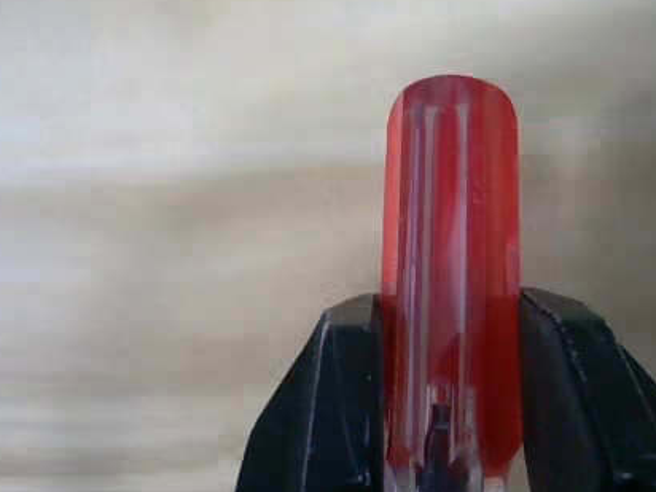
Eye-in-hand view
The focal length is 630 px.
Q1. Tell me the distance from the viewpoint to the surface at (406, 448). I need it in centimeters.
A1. 9.3 centimeters.

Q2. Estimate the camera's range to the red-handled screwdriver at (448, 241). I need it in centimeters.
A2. 9.8 centimeters.

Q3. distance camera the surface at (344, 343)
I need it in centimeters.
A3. 8.2 centimeters.

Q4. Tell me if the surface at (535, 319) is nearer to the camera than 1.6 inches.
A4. No.

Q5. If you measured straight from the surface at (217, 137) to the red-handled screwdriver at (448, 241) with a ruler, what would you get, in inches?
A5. 3.6 inches.

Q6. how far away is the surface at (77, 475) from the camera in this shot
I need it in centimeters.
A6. 14.3 centimeters.

